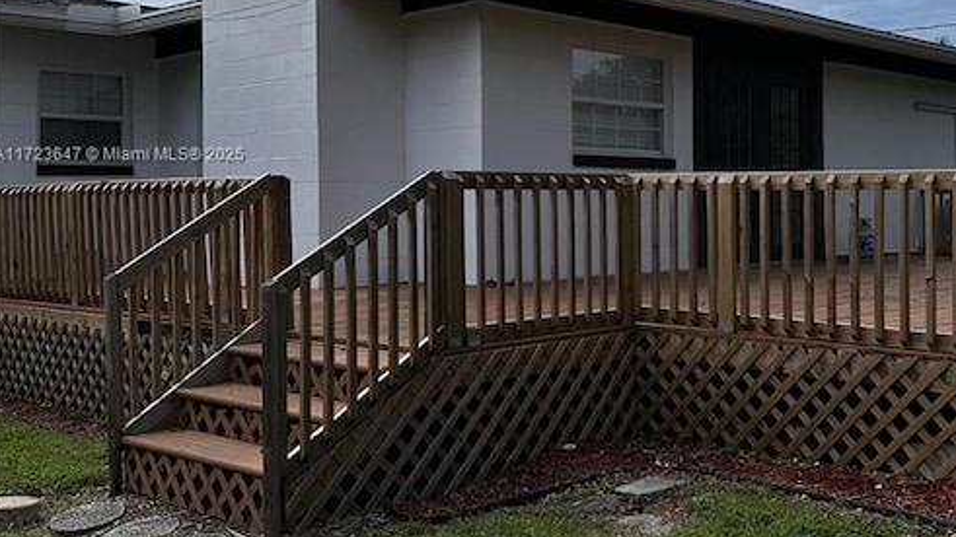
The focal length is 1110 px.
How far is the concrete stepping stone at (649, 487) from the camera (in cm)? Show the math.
Edges: (616, 495), (683, 479)
Real size ≈ 33.9 cm
Size in the image = √((683 - 616)² + (495 - 479)²) = 69 px
Distance from the camera = focal length · real size / size in the image = 1110 · 33.9 / 69 = 545.3 cm
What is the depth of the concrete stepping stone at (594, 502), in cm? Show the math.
Edges: (573, 502), (622, 503)
Real size ≈ 22.9 cm
Size in the image = √((622 - 573)² + (503 - 502)²) = 49 px
Distance from the camera = focal length · real size / size in the image = 1110 · 22.9 / 49 = 518.8 cm
